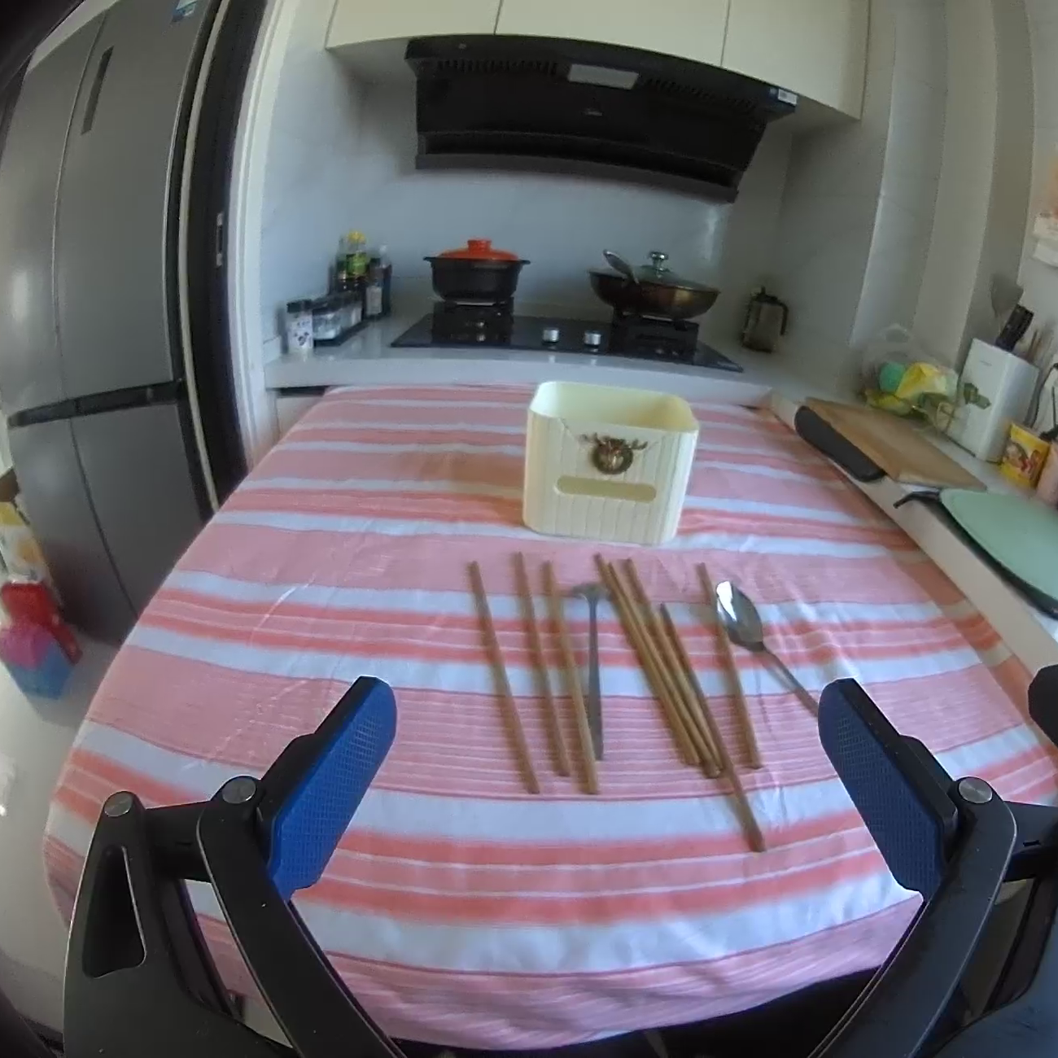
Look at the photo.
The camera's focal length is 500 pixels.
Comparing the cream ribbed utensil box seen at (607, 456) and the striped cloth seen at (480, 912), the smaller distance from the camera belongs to the striped cloth.
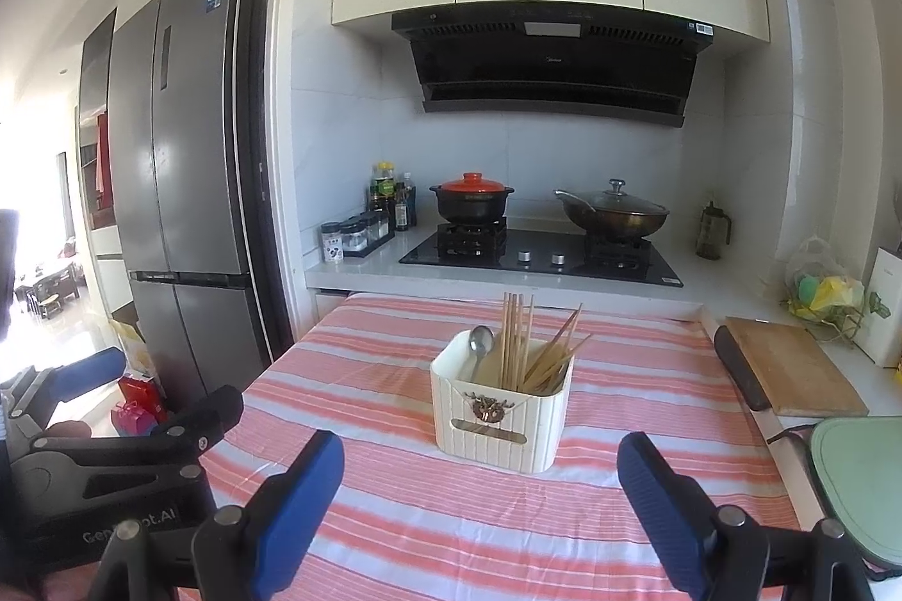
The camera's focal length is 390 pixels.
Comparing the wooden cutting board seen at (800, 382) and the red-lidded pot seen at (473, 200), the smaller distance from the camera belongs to the wooden cutting board.
